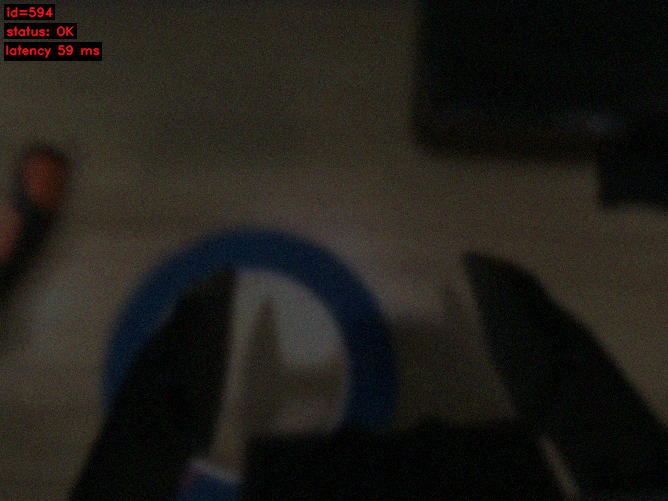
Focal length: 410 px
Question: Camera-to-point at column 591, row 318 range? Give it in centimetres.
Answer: The point at column 591, row 318 is at a depth of 18.8 cm.

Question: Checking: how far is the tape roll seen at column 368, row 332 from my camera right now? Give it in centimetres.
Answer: Measured from the camera, the tape roll seen at column 368, row 332 is 18.5 cm away.

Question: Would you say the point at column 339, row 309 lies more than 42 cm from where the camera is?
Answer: No.

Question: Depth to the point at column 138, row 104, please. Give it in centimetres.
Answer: Looking through the camera, the point at column 138, row 104 is about 21.0 cm away.

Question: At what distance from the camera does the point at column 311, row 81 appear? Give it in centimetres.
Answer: Measured from the camera, the point at column 311, row 81 is 20.9 cm away.

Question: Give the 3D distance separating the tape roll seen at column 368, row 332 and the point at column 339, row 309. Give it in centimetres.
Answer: From the tape roll seen at column 368, row 332 to the point at column 339, row 309 it is 1.7 cm.

